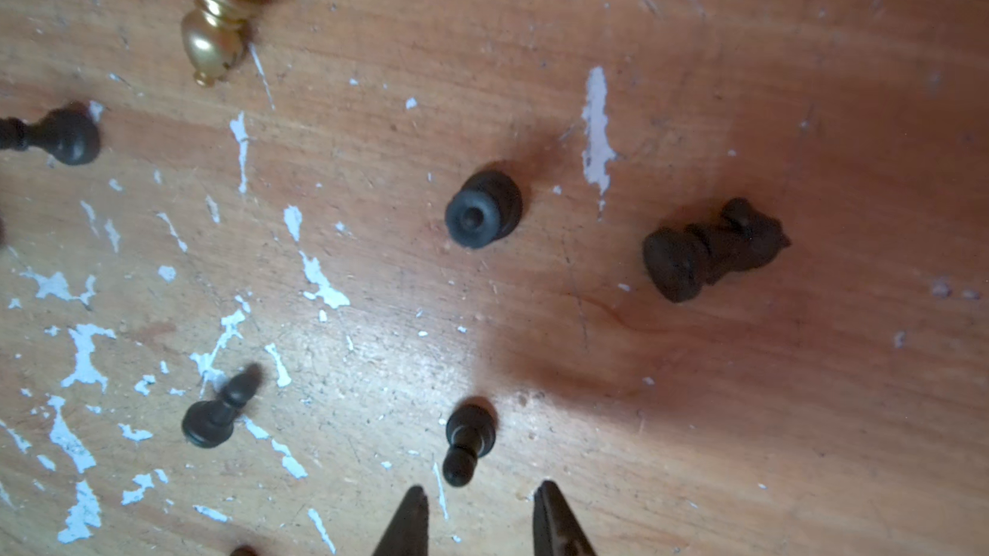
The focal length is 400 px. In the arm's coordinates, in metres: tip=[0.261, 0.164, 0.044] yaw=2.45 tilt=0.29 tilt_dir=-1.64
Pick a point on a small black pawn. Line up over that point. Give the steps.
Small black pawn: pixel (486, 207)
Going straight down, the gripper lands at: (504, 423)
Gap right in the picture: about -0.002 m
Gap up in the picture: about 0.065 m
Picture right, in the arm's axes = (cos(yaw), sin(yaw)) = (cos(2.45), sin(2.45)) = (-0.770, 0.638)
Picture up, in the arm's axes = (-sin(yaw), cos(yaw)) = (-0.638, -0.770)
Move = gap right * picture right + gap up * picture up = -0.002 * (-0.770, 0.638) + 0.065 * (-0.638, -0.770) = (-0.040, -0.051) m
New position = tip + move = (0.261, 0.164) + (-0.040, -0.051) = (0.221, 0.113) m
Length of the move = sqrt((-0.040)^2 + (-0.051)^2) = 0.065 m
Lined up to begin with (within 0.02 m)? 0.065 >= 0.02, so no
